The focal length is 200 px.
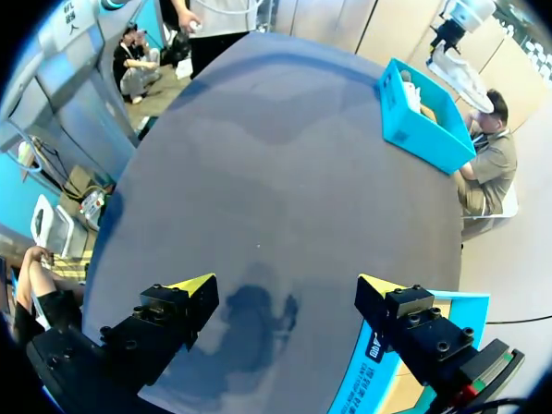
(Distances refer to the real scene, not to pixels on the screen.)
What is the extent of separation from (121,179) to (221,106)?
33.5 cm

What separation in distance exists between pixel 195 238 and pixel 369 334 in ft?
1.244

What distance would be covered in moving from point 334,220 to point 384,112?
415 mm

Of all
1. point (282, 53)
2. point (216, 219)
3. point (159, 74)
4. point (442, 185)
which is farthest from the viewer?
point (159, 74)

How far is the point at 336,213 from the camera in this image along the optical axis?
0.391m

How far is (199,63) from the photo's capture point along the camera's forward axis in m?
0.800

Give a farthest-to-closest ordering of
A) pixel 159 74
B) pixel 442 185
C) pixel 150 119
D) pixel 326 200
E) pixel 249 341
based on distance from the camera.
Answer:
pixel 159 74 → pixel 150 119 → pixel 442 185 → pixel 326 200 → pixel 249 341

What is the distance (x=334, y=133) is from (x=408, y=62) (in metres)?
1.969

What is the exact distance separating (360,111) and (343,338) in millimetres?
610

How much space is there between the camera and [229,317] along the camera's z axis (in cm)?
30.9

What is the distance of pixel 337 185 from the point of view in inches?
16.28

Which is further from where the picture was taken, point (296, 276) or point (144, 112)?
point (144, 112)

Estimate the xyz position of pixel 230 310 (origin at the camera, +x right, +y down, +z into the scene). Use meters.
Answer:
(-0.085, 0.188, 0.315)

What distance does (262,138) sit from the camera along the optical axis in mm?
444

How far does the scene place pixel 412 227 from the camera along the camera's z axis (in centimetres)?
39.1

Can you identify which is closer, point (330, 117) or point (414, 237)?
point (414, 237)

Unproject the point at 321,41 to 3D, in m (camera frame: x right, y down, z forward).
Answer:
(0.434, -1.721, 1.430)

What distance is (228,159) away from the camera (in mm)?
418

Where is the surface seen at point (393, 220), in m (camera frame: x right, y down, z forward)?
(0.272, 0.031, 0.394)

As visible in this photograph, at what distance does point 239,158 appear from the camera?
1.378ft

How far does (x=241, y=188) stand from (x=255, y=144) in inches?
4.52

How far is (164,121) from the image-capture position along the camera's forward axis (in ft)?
1.478

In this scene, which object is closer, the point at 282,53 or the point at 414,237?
the point at 414,237
